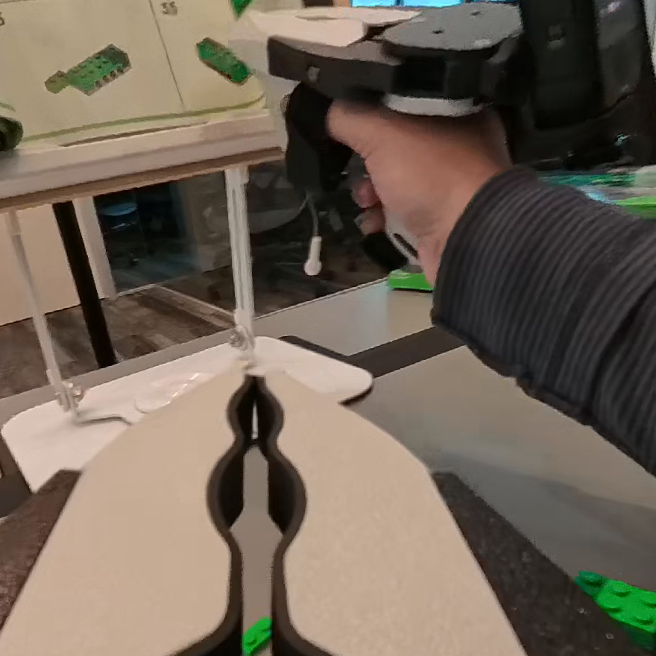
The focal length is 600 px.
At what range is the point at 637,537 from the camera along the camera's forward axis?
0.242 metres

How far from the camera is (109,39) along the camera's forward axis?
329 mm

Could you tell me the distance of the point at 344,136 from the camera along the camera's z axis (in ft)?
0.916

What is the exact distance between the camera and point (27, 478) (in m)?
0.319

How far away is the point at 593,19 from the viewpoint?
0.220 m

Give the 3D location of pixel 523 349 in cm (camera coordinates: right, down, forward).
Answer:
(6.7, 1.0, 22.4)

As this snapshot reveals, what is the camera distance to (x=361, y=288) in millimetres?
639

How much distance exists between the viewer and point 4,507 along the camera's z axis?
0.300m

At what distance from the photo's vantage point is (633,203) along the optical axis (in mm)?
471

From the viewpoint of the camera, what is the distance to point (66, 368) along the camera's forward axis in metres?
2.570
